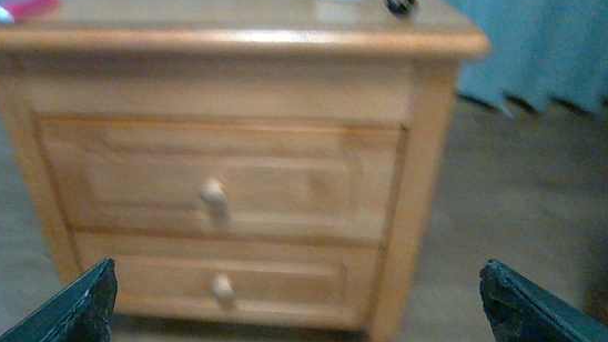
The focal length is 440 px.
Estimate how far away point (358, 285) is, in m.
0.55
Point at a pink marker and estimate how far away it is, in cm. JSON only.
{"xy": [38, 1], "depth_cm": 45.5}
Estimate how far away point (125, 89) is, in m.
0.43
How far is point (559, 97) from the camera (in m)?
1.38
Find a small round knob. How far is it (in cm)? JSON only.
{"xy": [221, 287], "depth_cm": 55.4}
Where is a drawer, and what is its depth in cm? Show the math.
Location: (312, 182)
Opposite edges: (54, 172), (393, 186)
Size in the image = sqrt((393 - 54)^2 + (186 - 172)^2) = 339 px
Real size: about 37.6 cm
Depth = focal length * real size / size in the image = 440 * 37.6 / 339 = 48.8 cm
